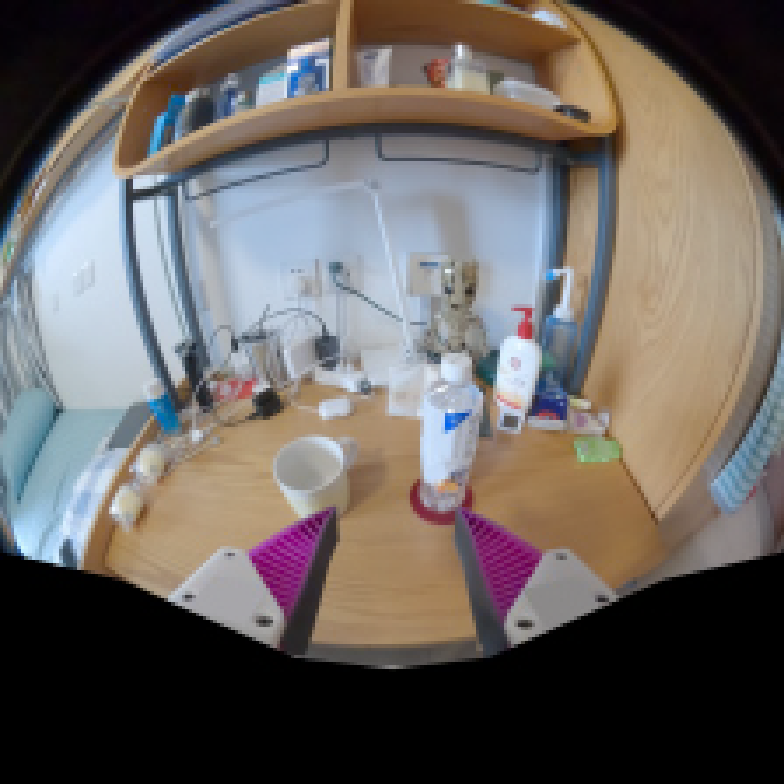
1. x, y, z in inches of the white cup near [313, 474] relative to the camera (x right, y down, z forward)?
(-4.3, 4.5, 15.5)
2. The camera defines the axes x right, y down, z forward. What's the position of the bottle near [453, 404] relative to it in inches?
(2.1, 0.5, 10.9)
